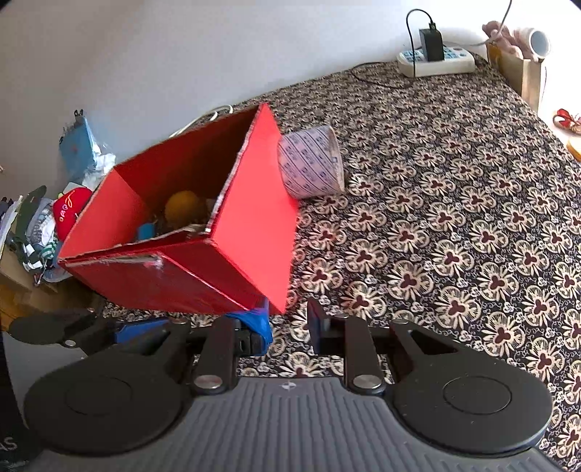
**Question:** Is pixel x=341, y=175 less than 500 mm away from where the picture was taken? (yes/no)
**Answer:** Yes.

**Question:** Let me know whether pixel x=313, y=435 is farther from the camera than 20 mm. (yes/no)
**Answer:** Yes.

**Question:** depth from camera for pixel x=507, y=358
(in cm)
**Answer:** Its depth is about 15.0 cm.

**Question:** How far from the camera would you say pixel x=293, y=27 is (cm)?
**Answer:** It's 48.8 cm away.

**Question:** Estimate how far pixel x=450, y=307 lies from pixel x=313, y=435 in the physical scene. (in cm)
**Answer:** Roughly 20.6 cm.

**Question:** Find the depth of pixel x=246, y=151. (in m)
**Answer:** The camera is 0.223 m from pixel x=246, y=151.

